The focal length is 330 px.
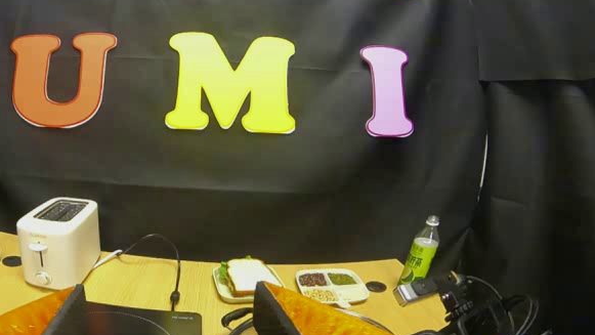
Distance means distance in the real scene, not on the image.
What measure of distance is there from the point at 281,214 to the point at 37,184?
659 mm

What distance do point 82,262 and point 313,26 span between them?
2.966 ft

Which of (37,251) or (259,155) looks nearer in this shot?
(37,251)

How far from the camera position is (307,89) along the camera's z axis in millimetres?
880

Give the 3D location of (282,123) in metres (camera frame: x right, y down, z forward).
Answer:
(-0.038, -0.131, 0.863)

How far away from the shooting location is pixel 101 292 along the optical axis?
50.2cm

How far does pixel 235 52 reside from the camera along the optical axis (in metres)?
0.798

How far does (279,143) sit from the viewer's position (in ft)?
2.823

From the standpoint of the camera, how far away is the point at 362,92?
3.053 ft

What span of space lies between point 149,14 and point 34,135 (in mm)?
475

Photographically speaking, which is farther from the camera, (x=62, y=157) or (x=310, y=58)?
(x=310, y=58)

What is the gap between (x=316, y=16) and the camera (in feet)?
2.887

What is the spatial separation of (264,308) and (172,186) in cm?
70.0

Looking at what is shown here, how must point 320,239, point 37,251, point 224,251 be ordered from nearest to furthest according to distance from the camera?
point 37,251, point 224,251, point 320,239

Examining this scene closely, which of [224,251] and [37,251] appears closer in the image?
[37,251]

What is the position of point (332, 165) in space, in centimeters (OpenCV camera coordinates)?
(9.9, -0.5, 91.6)

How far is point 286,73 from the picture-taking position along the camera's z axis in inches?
33.61

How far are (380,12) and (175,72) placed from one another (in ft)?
2.304

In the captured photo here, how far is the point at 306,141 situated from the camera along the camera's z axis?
0.886 metres

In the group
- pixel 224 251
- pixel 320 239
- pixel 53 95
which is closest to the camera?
pixel 53 95

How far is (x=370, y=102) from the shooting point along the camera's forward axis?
94.1cm

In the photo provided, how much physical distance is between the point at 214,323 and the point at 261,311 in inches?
17.98

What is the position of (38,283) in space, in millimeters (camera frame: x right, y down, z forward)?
(-444, 260, 423)
